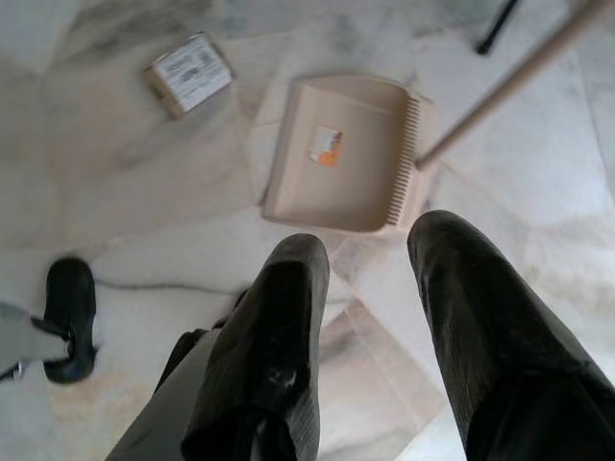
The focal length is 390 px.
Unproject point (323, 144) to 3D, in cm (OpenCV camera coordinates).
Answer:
(2.3, -13.5, 65.1)

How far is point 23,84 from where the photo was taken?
642 mm

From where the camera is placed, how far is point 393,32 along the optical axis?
2.248 ft

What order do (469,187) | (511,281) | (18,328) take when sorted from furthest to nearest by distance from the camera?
(469,187) → (18,328) → (511,281)

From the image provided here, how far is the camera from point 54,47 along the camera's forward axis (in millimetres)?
649

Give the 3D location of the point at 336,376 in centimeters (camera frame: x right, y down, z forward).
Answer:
(4.4, 24.7, 63.4)

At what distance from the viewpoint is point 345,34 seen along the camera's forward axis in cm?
68.0

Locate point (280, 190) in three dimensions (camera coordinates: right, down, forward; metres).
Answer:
(-0.049, -0.057, 0.643)

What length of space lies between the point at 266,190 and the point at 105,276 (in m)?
0.30

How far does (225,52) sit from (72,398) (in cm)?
62.0

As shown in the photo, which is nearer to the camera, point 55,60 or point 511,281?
point 511,281

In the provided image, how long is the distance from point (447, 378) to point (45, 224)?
0.72 metres

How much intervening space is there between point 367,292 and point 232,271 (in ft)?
0.75

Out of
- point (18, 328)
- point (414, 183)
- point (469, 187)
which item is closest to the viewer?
point (18, 328)

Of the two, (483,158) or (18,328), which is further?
(483,158)

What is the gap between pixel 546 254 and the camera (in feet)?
2.26

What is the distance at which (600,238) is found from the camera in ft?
2.29

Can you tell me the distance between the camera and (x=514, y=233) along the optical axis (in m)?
0.69

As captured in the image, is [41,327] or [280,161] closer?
[41,327]

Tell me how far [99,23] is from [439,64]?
1.941 feet

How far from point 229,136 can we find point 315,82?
0.17 meters

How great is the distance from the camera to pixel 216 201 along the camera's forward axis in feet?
2.12

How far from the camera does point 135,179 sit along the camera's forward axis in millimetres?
642
